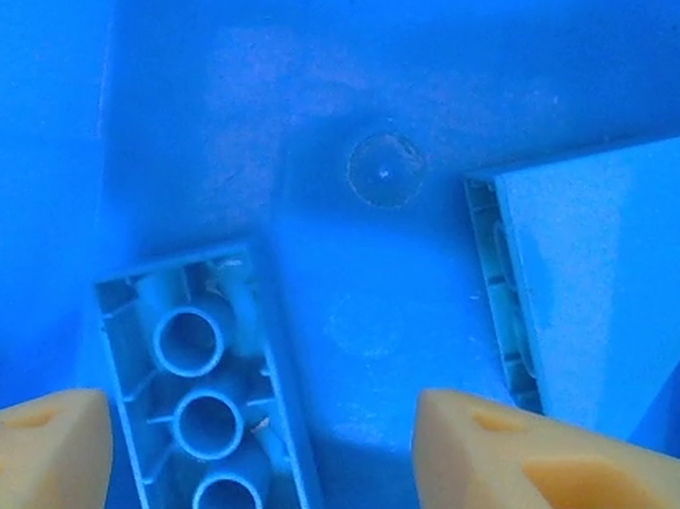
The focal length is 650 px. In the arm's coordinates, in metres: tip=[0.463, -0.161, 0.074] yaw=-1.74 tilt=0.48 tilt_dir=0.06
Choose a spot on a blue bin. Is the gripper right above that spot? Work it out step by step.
Blue bin: at (50, 38)
Going straight down, the gripper lands at: (285, 358)
Offset right in the image ≈ -0.040 m
Offset up in the image ≈ 0.062 m
Image right, in the arm's axes = (cos(yaw), sin(yaw)) = (cos(-1.74), sin(-1.74)) = (-0.168, -0.986)
Image up, in the arm's axes = (-sin(yaw), cos(yaw)) = (0.986, -0.168)
Move = offset right × image right + offset up × image up = -0.040 × (-0.168, -0.986) + 0.062 × (0.986, -0.168) = (0.068, 0.029) m
Target = tip + move = (0.463, -0.161) + (0.068, 0.029) = (0.531, -0.132) m
Distance to move = √(0.068² + 0.029²) = 0.074 m
Lined up (within 0.02 m)? 0.074 ≥ 0.02, so no
